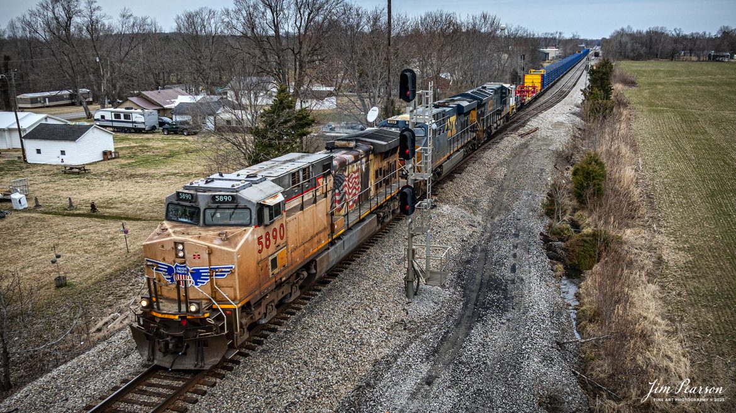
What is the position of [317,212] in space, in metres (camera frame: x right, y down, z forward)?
(-1.34, 0.17, 13.58)

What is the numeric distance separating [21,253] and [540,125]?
1270 inches

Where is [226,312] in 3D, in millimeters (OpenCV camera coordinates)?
(-2793, 2102, 10164)

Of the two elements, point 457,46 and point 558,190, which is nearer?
point 558,190

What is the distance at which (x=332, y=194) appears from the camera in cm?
1454

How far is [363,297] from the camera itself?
1367 centimetres

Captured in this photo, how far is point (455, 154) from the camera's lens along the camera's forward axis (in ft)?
83.6

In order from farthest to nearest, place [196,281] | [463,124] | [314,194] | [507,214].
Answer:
[463,124], [507,214], [314,194], [196,281]

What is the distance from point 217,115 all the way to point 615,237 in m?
20.4

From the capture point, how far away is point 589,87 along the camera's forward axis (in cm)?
4869

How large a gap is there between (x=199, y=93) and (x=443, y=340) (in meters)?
58.3

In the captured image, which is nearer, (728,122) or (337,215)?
(337,215)

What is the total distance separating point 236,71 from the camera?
974 inches

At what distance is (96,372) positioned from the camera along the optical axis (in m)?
10.4

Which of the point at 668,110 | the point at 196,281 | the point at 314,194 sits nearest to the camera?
the point at 196,281

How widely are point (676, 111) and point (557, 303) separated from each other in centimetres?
4365

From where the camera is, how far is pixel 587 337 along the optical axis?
12023mm

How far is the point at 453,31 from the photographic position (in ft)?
166

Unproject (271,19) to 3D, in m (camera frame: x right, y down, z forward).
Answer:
(-6.90, -13.35, 36.72)

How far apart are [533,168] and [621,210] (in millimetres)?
6931

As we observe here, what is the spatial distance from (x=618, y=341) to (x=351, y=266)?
296 inches

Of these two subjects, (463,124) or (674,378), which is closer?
(674,378)

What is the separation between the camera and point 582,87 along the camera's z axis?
6159cm
